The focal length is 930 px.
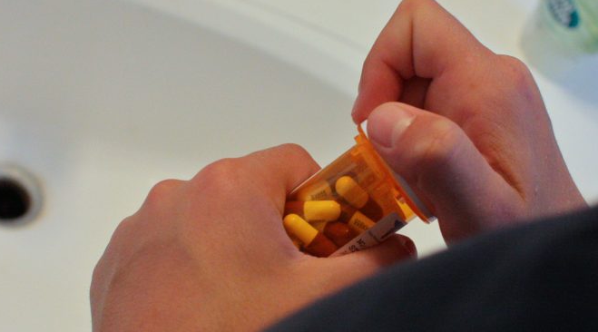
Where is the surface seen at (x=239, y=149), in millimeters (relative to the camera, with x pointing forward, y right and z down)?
(638, -41, -11)

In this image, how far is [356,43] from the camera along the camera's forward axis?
58 centimetres

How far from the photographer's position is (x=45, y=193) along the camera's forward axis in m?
0.65

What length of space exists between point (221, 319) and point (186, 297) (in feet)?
0.06

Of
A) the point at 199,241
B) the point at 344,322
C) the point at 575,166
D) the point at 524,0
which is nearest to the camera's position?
the point at 344,322

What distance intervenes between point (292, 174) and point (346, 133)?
0.57 feet

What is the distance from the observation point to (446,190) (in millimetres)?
337

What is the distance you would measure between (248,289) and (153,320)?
36 millimetres

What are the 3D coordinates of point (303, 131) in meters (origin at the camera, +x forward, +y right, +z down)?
(0.61, 0.00, -0.02)

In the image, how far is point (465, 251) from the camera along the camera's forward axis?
20cm

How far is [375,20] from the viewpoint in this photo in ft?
1.97

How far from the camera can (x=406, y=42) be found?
0.43 m

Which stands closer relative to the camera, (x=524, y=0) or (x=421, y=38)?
(x=421, y=38)

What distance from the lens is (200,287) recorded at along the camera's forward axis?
355mm

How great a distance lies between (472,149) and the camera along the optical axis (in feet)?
1.10

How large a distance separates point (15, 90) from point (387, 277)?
493 mm

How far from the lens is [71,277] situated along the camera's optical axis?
61cm

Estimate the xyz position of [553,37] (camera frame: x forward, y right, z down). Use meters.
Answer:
(0.60, 0.17, -0.08)

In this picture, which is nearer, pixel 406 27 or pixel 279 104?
pixel 406 27

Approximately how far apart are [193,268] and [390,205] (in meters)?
0.08

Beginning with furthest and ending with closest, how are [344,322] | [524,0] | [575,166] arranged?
[524,0]
[575,166]
[344,322]

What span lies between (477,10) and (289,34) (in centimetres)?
15

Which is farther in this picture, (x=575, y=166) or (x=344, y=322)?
(x=575, y=166)
